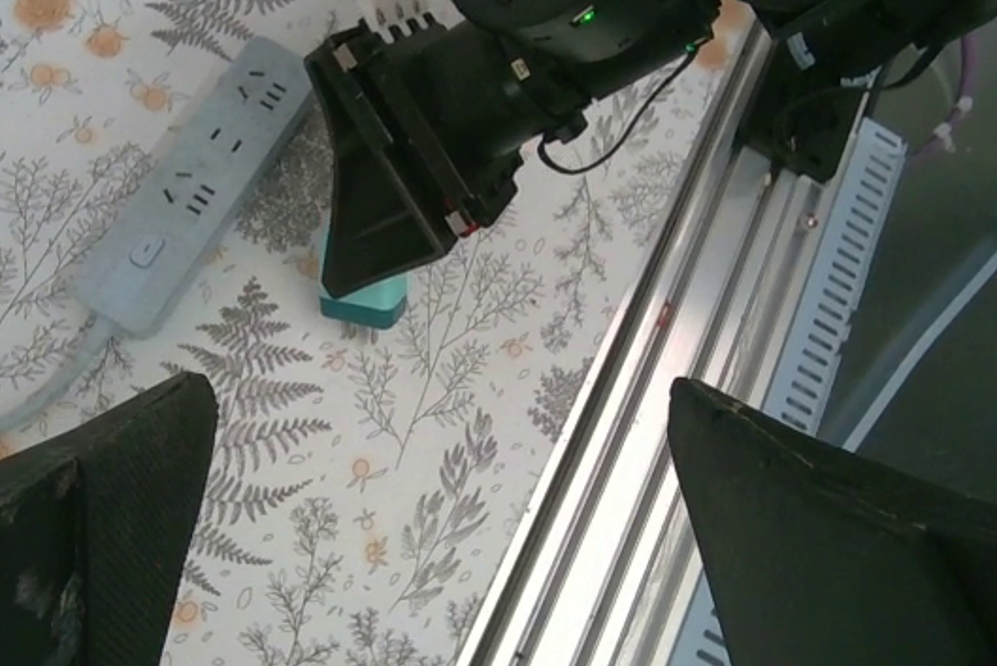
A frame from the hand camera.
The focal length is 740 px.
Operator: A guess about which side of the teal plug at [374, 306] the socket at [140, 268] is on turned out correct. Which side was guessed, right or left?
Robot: left
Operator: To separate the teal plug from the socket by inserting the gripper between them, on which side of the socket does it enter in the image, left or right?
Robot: right
